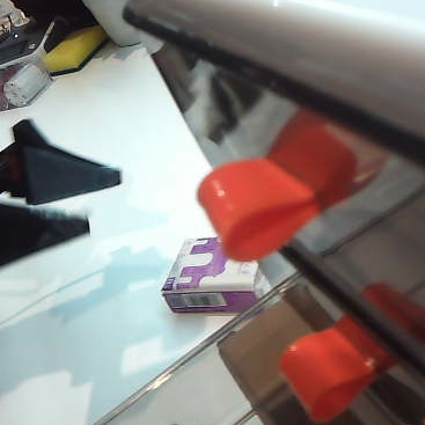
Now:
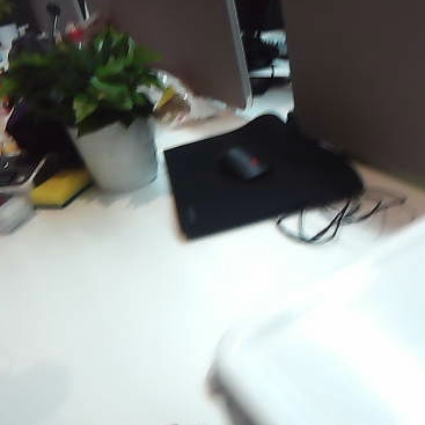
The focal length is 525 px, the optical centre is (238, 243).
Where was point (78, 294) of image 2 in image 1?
[98, 147]
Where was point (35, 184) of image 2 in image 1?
[47, 49]
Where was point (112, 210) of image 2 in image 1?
[130, 61]
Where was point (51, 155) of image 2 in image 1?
[59, 18]
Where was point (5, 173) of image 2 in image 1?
[16, 43]
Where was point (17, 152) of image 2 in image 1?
[25, 21]
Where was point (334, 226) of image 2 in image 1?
hidden
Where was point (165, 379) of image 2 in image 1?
[192, 211]
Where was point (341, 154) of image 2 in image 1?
out of view
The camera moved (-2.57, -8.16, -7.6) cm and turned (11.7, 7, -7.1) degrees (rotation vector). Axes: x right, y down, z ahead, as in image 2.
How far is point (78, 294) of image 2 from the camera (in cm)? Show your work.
In image 1: (98, 147)
Lens distortion: small
With the camera's turn undone = (98, 147) rotated by (-11.7, -7, 7.1) degrees = (37, 233)
Shift in y = 233 − 294 = -61 px
Pixels from centre = 233 − 243 = -10 px
Depth = (focal length × move down − pixels from centre × move ahead) / shift = (525 × (-8.16) − (-10) × (-7.6)) / (-61) = (-4284 − 76) / (-61) = -4360 / (-61) = 71.5 cm
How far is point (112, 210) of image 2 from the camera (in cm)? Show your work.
In image 1: (130, 61)
Lens distortion: small
With the camera's turn undone = (130, 61) rotated by (-11.7, -7, 7.1) degrees = (85, 156)
Shift in y = 156 − 210 = -54 px
Pixels from centre = 156 − 243 = -87 px
Depth = (focal length × move down − pixels from centre × move ahead) / shift = (525 × (-8.16) − (-87) × (-7.6)) / (-54) = (-4284 − 661.2) / (-54) = -4945.2 / (-54) = 91.6 cm
